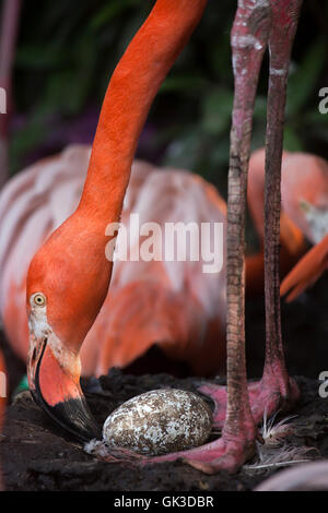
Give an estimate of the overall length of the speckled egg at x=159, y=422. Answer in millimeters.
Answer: 88 millimetres
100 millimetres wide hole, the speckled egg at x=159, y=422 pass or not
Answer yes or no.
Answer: yes
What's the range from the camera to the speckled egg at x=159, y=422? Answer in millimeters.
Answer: 920 millimetres
